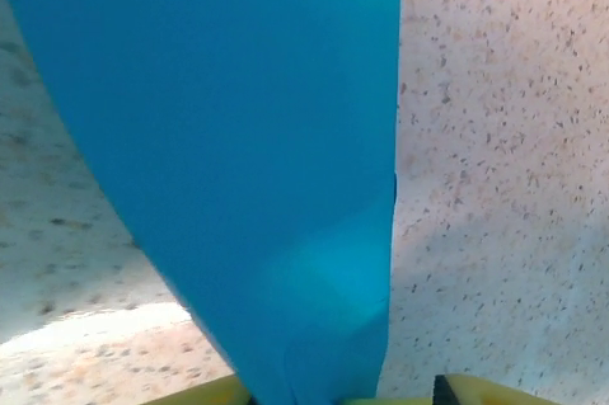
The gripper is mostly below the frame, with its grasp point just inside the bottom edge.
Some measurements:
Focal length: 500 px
<question>Quick check: fingertips to the bright blue pointed paper plane, along the approach axis, how far in millimeters?</question>
<answer>41 mm</answer>
<question>If I wanted my jaws lined up with the bright blue pointed paper plane, how far would I slide sideways in millimeters?</question>
<answer>Left: 30 mm</answer>
<question>Up or down in the image to point at the bright blue pointed paper plane?</question>
<answer>Up</answer>
